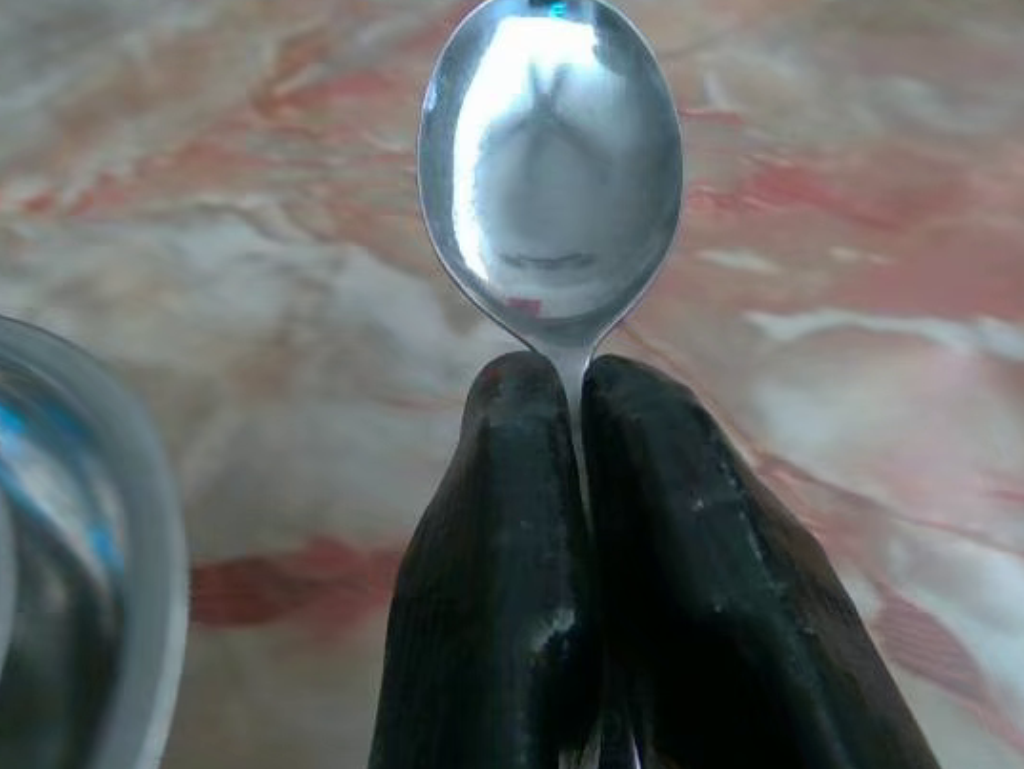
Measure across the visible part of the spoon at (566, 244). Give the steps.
True size ≈ 3.6 cm
Opposite edges: (433, 244), (670, 244)
Apparent size = 670 − 433 = 237 px
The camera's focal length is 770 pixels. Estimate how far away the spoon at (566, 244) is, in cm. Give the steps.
Distance = focal length × true size / apparent size = 770 × 3.6 / 237 = 11.7 cm
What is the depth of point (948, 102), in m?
0.276
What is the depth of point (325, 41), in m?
0.346
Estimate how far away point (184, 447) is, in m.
0.188
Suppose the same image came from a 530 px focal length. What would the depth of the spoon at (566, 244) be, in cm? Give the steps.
Distance = focal length × true size / apparent size = 530 × 3.6 / 237 = 8.1 cm
